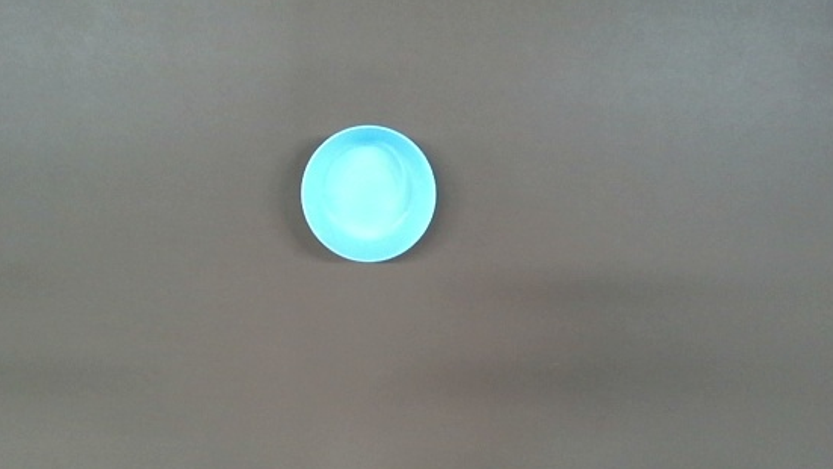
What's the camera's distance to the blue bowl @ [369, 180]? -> 558 millimetres.
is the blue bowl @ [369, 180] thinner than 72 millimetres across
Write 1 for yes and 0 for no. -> 0
